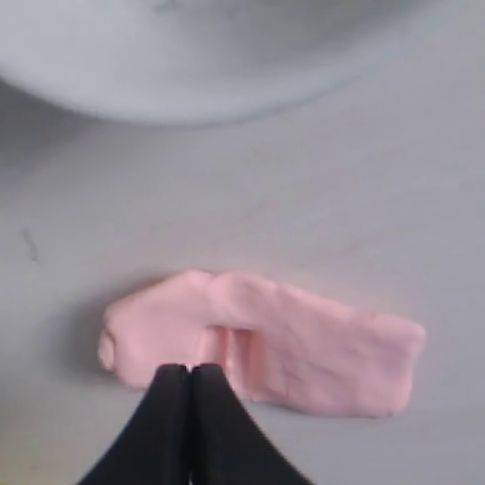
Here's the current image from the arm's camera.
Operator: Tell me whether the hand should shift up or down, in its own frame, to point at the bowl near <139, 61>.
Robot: Up
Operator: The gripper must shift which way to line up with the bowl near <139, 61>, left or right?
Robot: left
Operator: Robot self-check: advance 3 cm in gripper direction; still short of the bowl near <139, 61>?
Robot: No
